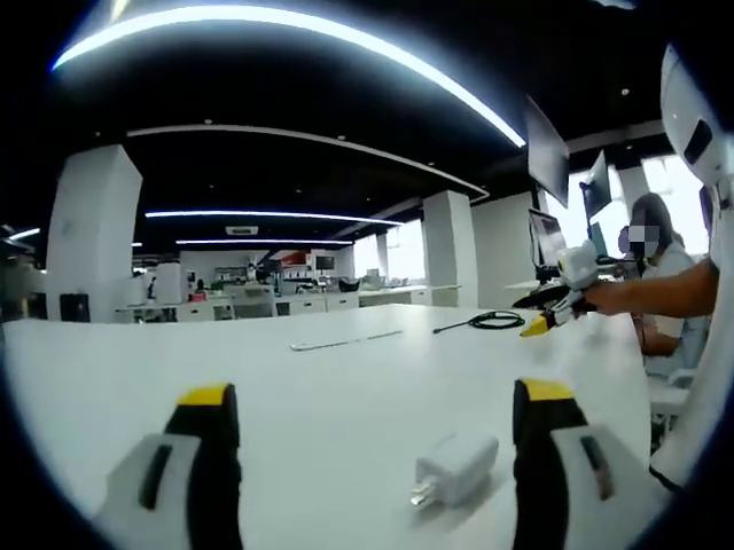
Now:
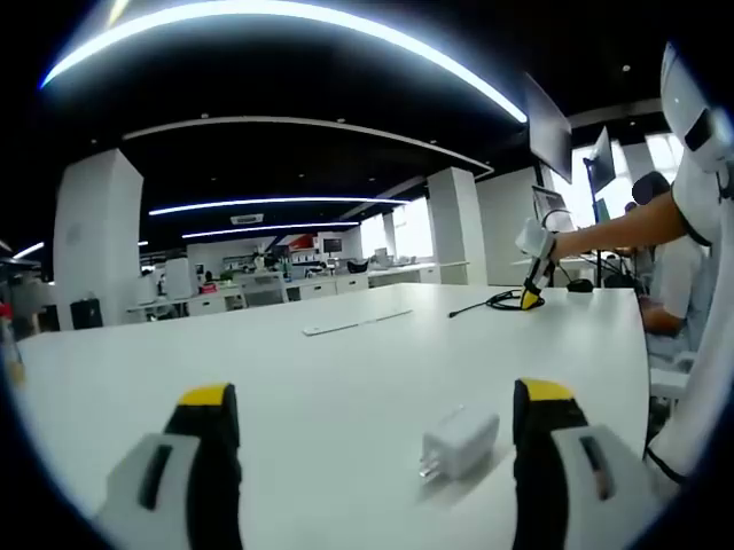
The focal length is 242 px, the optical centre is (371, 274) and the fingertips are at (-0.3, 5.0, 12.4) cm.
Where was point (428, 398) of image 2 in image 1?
[419, 420]
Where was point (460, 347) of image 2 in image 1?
[453, 370]
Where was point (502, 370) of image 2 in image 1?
[496, 392]
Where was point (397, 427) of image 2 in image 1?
[386, 450]
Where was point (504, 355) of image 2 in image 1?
[497, 378]
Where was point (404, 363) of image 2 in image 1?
[395, 383]
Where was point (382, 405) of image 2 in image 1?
[371, 426]
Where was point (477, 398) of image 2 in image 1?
[472, 422]
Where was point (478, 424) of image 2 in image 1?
[475, 448]
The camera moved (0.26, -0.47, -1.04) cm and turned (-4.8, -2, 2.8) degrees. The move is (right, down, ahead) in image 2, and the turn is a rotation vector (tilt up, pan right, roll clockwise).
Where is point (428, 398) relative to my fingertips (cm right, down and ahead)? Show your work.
Same point in image 1: (419, 420)
Lens distortion: too large to triangulate
Estimated depth ≈ 22.4 cm
Right of the camera ≈ 5.9 cm
Down from the camera ≈ 12.9 cm
Offset = (right, down, depth) − fingertips = (5.9, 12.9, 22.4) − (-0.3, 5.0, 12.4) = (6.2, 7.9, 10.0) cm
Between the fingers? no
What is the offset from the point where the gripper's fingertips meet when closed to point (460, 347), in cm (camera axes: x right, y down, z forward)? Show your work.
Same point in image 1: (453, 370)
Lens distortion: small
With the camera's turn undone = (453, 370) rotated by (4.8, 2, -2.8) degrees = (464, 344)
Parallax in x = 464 − 460 = 4 px, too small to triangulate
Estimated depth ≈ 34.5 cm
Right of the camera ≈ 13.7 cm
Down from the camera ≈ 11.4 cm
Offset = (right, down, depth) − fingertips = (13.7, 11.4, 34.5) − (-0.3, 5.0, 12.4) = (14.0, 6.4, 22.1) cm
Between the fingers? no
